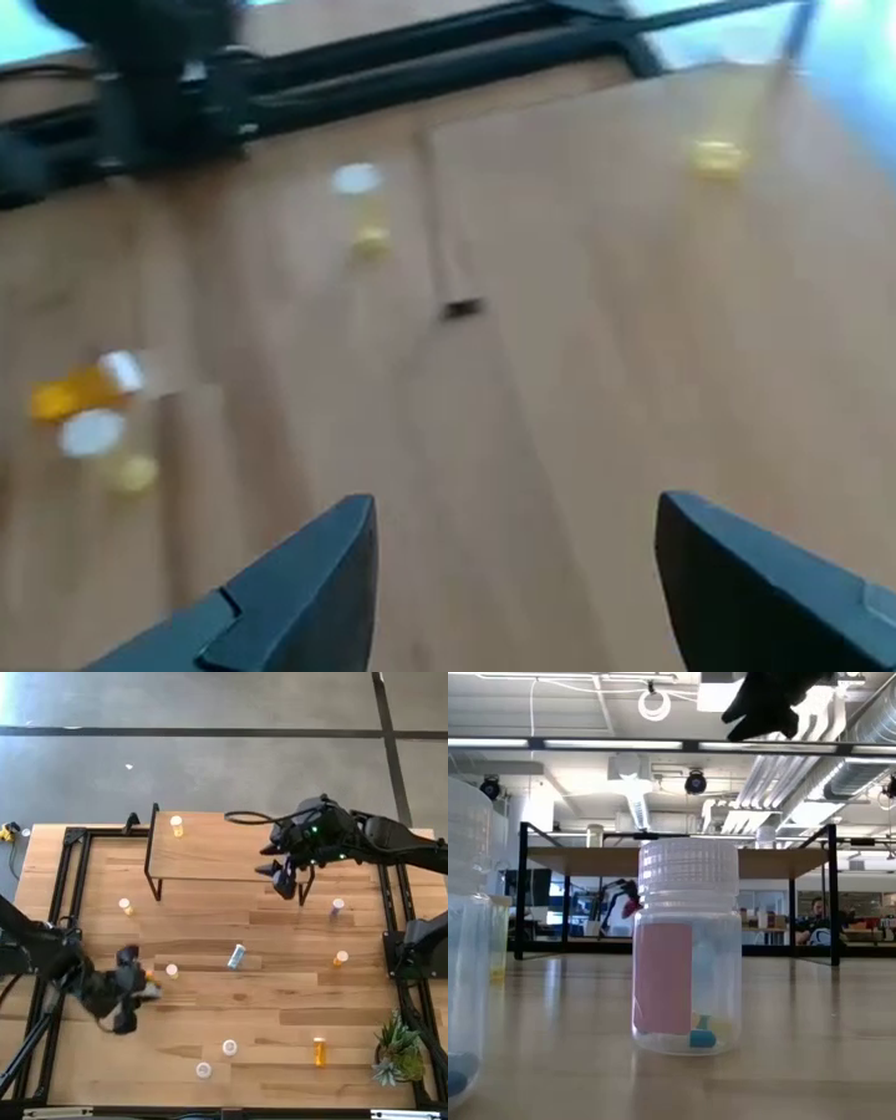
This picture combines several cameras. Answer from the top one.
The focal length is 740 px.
Q: Still short of the orange bottle seen at (83, 393) after the jaws advance 0.5 metres straight ahead?
A: no
Q: How much lateral travel brings the tool tip in line with the orange bottle seen at (83, 393), in m?
A: 0.248 left
